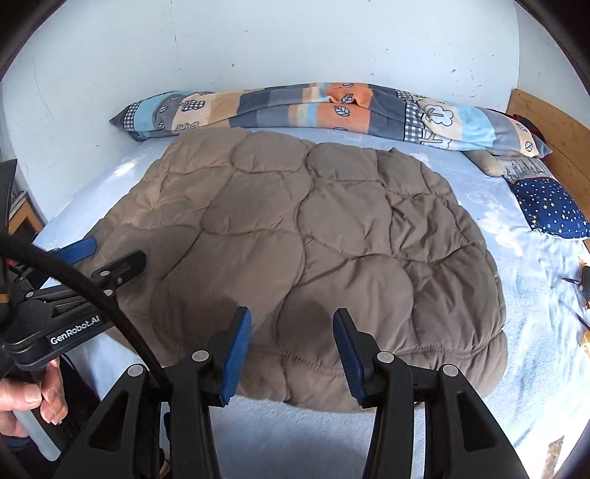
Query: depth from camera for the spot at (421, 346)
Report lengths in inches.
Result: 5.2
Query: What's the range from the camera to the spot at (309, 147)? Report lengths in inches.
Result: 10.7
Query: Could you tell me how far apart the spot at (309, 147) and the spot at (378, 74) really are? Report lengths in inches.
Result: 39.1
